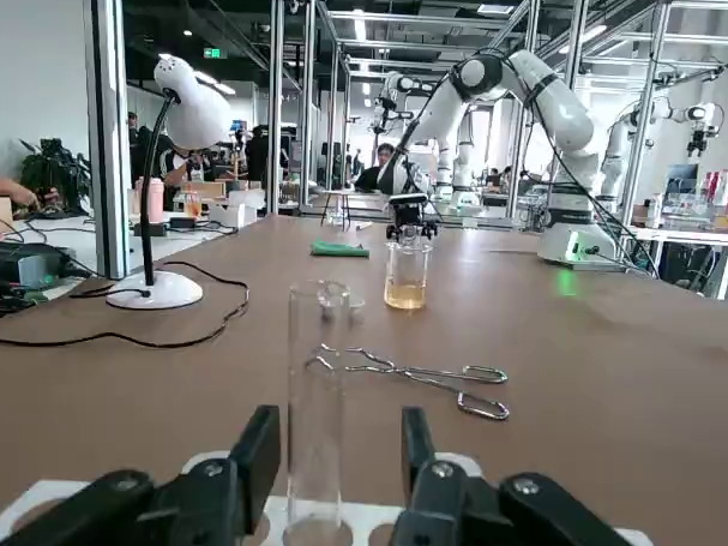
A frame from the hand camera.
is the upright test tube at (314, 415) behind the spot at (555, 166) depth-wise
no
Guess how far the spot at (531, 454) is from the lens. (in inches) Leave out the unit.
15
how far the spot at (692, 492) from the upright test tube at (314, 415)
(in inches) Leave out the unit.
14
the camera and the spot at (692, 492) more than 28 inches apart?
no
